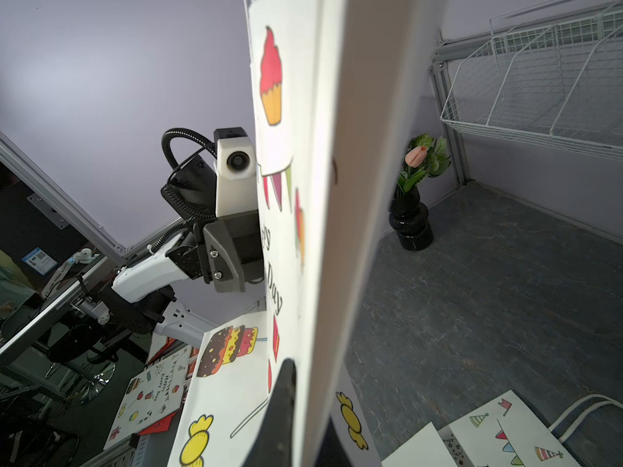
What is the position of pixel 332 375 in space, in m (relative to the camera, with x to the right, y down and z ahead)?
(0.005, 0.033, 0.067)

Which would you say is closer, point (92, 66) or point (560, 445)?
point (560, 445)

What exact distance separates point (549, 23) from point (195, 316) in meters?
0.80

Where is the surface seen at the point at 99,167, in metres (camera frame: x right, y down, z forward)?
(-0.546, -0.157, 0.631)

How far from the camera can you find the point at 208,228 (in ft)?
0.78

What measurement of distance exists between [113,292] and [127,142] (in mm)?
387

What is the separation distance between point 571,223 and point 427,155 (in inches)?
13.46

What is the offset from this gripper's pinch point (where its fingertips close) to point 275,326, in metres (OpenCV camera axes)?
(-0.013, -0.004, 0.038)

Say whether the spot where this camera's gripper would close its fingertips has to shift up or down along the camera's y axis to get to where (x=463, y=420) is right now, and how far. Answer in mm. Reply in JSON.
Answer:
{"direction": "down", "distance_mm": 236}

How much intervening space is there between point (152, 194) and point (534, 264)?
0.93 m

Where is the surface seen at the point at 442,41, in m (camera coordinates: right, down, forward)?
(0.327, -0.451, 0.671)

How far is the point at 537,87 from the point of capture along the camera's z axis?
52.0 centimetres

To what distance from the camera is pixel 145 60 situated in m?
0.56

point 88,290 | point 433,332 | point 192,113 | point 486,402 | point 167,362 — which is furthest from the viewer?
point 167,362

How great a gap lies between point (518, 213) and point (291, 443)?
32.24 inches

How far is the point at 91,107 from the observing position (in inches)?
22.60

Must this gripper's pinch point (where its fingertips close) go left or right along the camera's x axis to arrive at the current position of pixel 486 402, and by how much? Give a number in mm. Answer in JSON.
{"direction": "right", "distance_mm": 294}

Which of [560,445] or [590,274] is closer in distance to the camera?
[560,445]

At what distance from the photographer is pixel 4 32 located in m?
0.48

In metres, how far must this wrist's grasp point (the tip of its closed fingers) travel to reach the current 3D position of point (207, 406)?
0.12

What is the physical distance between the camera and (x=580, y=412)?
0.41 m

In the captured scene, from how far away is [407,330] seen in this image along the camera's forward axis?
0.61m

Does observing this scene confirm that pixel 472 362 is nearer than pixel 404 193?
Yes

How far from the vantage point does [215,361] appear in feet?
0.71

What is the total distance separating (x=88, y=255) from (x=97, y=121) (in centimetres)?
40.7

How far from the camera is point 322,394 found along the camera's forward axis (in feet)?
0.22

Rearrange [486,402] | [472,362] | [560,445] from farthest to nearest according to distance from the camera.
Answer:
[472,362] → [486,402] → [560,445]
